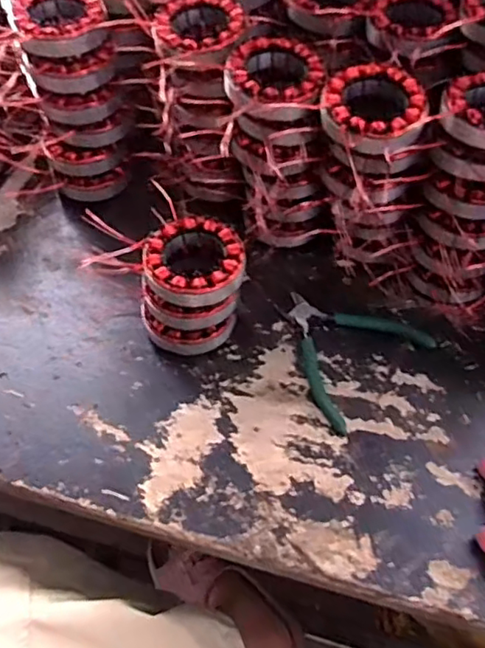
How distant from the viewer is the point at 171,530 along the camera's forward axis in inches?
18.31

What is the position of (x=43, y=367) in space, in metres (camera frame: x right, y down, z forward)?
(-0.187, 0.041, 0.558)

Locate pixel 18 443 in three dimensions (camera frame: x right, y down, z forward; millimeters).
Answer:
(-192, 103, 509)

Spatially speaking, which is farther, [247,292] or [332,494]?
[247,292]

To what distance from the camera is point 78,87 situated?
0.57 metres

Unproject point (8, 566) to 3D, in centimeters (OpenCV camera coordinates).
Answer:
(-20.5, 21.2, 52.2)

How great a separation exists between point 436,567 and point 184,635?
0.724 feet

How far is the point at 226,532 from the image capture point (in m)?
0.46

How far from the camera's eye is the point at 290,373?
21.57 inches

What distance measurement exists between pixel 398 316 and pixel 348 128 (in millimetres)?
198

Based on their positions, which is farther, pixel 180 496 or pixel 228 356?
pixel 228 356

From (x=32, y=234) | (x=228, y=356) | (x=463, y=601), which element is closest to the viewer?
(x=463, y=601)

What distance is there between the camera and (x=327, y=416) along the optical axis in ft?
1.69

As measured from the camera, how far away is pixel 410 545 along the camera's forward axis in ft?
1.49

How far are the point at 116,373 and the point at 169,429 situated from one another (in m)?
0.08

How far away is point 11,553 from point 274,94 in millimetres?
469

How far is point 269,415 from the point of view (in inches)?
20.62

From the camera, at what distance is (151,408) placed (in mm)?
527

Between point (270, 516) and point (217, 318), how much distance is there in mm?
181

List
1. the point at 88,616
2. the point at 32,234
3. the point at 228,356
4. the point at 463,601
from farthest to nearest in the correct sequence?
the point at 32,234 > the point at 228,356 > the point at 88,616 > the point at 463,601

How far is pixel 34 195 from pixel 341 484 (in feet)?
1.51

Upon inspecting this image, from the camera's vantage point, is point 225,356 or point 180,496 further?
point 225,356

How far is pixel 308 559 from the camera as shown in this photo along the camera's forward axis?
0.45 meters
